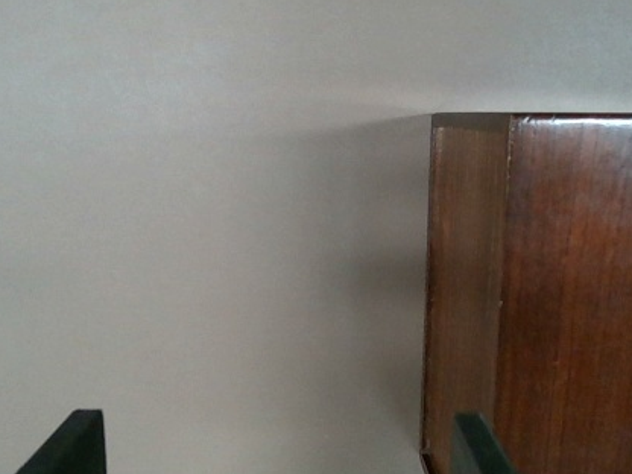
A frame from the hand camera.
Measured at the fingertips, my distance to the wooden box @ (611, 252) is 26.9 centimeters.
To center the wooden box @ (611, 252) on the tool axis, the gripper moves 18.8 centimeters right and 2.6 centimeters up.
